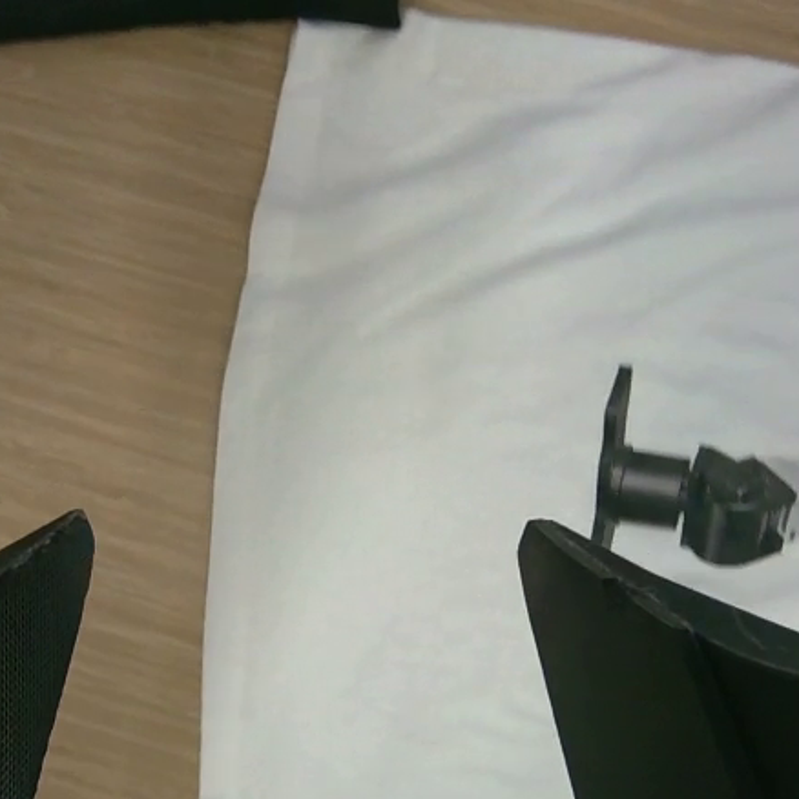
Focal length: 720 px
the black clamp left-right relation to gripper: Right.
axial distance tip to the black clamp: 12.4 centimetres.
